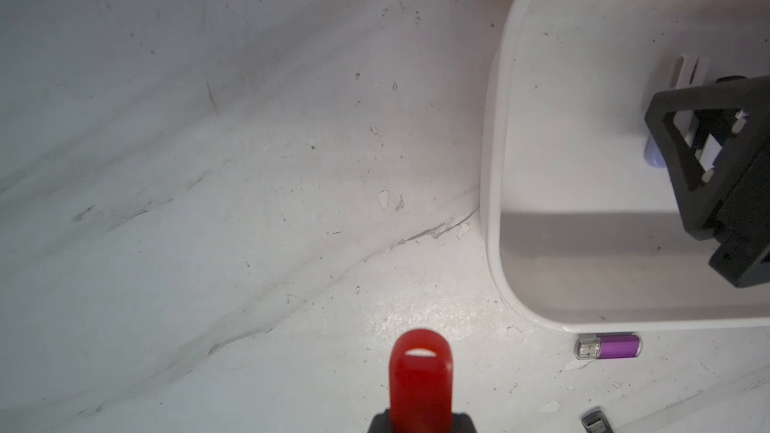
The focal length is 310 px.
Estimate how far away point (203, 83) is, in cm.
17.3
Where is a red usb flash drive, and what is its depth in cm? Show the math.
Position in the image: (420, 368)
Endpoints: (391, 423), (451, 423)
Apparent size = 451 − 391 = 60 px
True size ≈ 1.6 cm
Depth = focal length × true size / apparent size = 310 × 1.6 / 60 = 8.3 cm
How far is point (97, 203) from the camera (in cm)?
18.7
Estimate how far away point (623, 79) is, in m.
0.184
